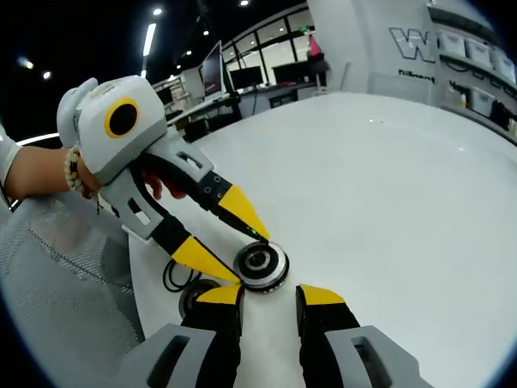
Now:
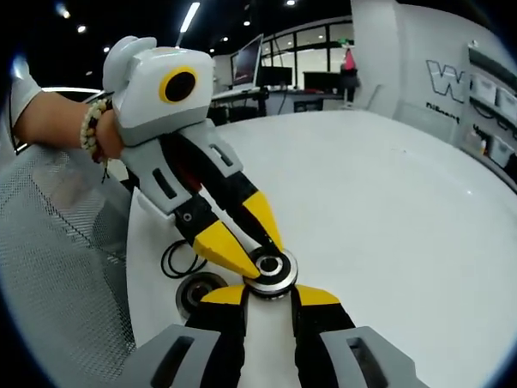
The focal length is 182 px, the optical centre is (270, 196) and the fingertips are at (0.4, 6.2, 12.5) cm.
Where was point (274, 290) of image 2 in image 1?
[266, 283]
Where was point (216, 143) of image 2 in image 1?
[182, 150]
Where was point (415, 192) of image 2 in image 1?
[399, 160]
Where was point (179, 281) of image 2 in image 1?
[180, 293]
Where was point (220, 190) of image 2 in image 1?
[198, 194]
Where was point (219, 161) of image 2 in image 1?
[189, 167]
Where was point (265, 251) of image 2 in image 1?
[252, 247]
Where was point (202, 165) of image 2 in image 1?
[176, 175]
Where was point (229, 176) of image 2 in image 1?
[201, 179]
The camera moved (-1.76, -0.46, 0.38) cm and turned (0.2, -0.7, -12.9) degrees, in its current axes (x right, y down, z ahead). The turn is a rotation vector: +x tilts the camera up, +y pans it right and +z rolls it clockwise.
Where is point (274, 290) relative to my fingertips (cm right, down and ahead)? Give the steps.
Match in image 1: (266, 283)
Lens distortion: too large to triangulate
Depth by eye ≈ 11.1 cm
Right of the camera ≈ 0.3 cm
Down from the camera ≈ 6.4 cm
From the fingertips = (right, down, depth) - fingertips = (0.3, 6.4, 11.1) - (0.4, 6.2, 12.5) = (-0.1, 0.2, -1.4) cm
If I closed now, would that point be between the fingertips? yes
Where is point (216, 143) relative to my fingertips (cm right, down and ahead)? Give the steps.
Match in image 1: (182, 150)
Lens distortion: too large to triangulate
Depth by eye ≈ 14.1 cm
Right of the camera ≈ -4.5 cm
Down from the camera ≈ -4.3 cm
From the fingertips = (right, down, depth) - fingertips = (-4.5, -4.3, 14.1) - (0.4, 6.2, 12.5) = (-4.9, -10.5, 1.6) cm
If I closed now, would that point be between the fingertips? no
